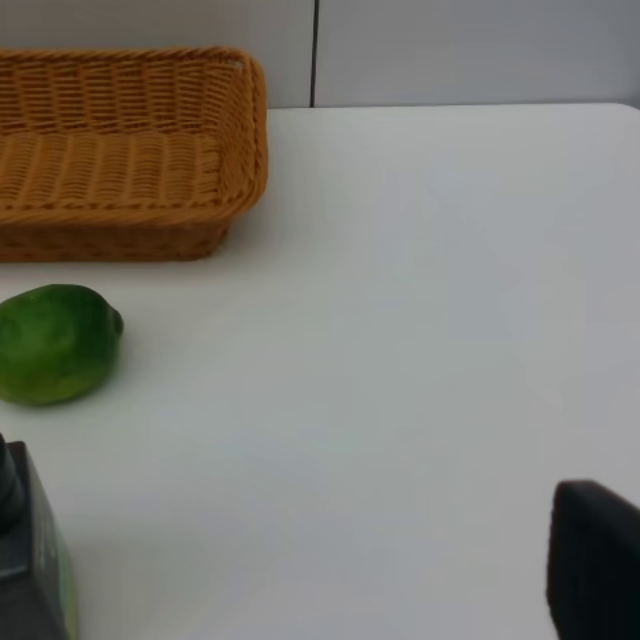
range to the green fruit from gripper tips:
13 inches
